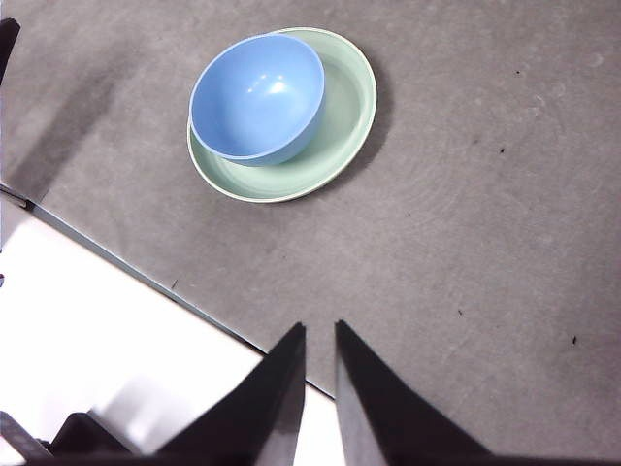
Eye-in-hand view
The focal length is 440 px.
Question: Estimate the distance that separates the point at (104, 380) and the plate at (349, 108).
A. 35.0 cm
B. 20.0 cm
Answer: A.

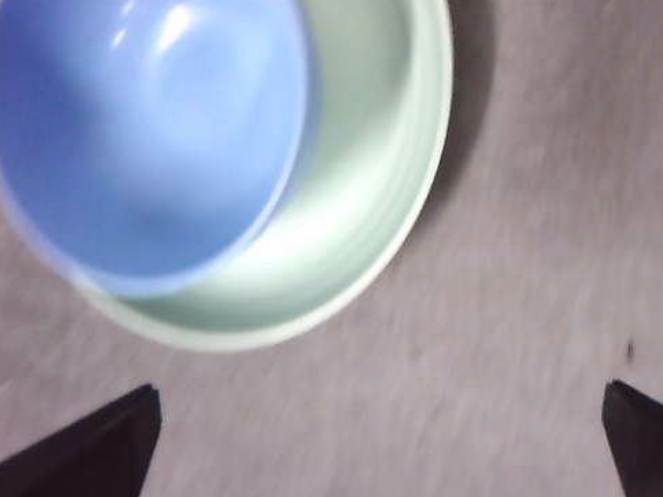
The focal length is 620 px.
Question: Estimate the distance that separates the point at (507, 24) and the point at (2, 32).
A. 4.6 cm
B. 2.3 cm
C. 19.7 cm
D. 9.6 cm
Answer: C.

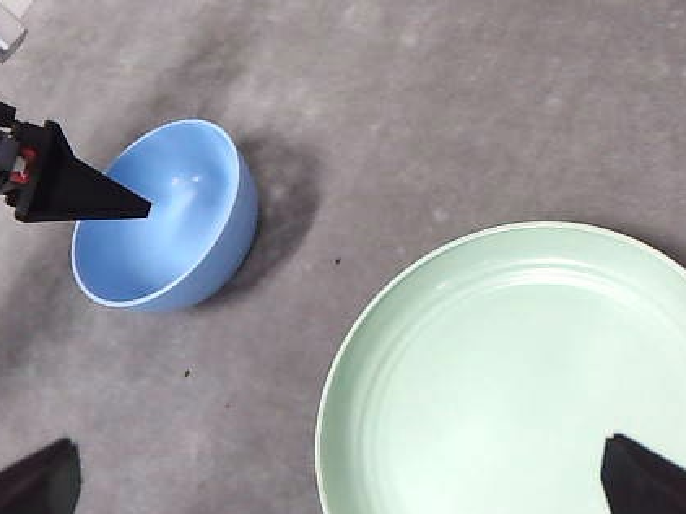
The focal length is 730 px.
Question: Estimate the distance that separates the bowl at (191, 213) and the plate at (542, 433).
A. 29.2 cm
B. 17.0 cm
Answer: A.

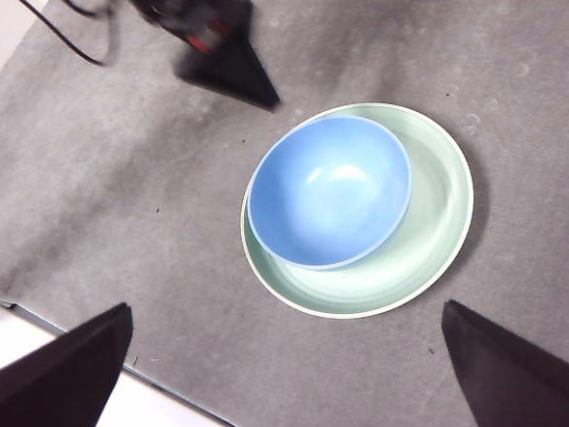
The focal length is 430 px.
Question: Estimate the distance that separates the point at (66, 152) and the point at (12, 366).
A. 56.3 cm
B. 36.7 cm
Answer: A.

